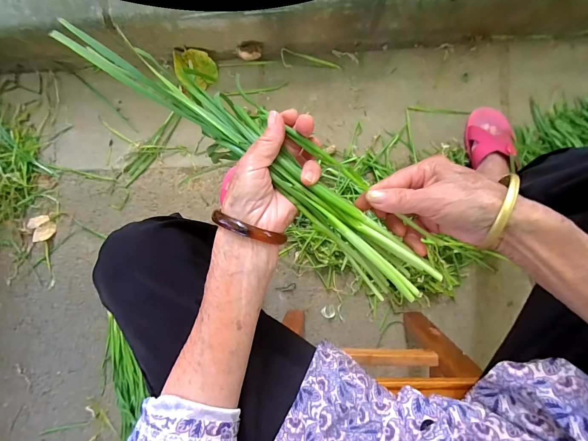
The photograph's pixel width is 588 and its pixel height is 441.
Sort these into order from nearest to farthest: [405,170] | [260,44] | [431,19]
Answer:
[405,170]
[431,19]
[260,44]

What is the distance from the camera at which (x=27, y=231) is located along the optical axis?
2.482 ft

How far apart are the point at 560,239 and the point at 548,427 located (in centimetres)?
18.0

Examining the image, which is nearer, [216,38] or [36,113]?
[216,38]

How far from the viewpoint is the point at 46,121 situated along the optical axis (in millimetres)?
762

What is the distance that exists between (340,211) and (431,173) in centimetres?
7.7

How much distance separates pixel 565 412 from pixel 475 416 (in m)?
0.07

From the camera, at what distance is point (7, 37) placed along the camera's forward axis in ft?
2.08

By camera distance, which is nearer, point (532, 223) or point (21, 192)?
point (532, 223)

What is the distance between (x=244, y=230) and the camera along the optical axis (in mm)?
253

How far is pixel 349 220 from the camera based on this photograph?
0.891 ft

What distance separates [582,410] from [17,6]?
101.8 cm

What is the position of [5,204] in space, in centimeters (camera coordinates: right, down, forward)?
(-66.3, -3.6, 74.7)

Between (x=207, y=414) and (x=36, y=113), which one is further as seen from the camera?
(x=36, y=113)

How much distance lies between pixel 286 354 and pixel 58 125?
0.78 metres

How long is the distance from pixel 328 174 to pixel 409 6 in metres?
0.34

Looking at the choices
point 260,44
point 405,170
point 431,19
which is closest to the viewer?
point 405,170

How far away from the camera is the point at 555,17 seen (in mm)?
643

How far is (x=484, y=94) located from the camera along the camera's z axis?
0.69 m

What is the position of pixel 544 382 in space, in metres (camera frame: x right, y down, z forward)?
(0.212, 0.137, 0.275)

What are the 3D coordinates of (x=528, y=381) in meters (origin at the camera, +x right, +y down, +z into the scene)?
(0.202, 0.139, 0.280)

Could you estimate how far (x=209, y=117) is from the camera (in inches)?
11.07

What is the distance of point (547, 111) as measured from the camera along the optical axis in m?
0.68
